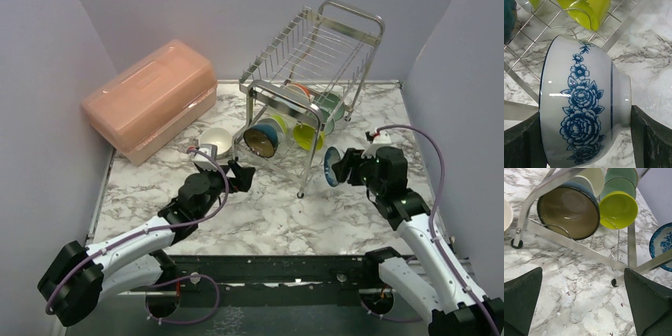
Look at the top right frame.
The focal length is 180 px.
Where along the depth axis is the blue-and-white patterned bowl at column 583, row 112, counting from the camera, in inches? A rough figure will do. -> 4 inches.
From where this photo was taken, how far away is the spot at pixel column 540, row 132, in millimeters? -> 117 millimeters.
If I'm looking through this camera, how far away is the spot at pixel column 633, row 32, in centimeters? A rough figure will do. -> 32 centimeters.
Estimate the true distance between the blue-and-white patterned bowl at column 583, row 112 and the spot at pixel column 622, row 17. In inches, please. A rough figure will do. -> 11 inches.
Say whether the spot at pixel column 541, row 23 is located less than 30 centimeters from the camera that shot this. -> No.
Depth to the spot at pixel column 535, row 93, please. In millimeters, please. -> 357 millimeters.
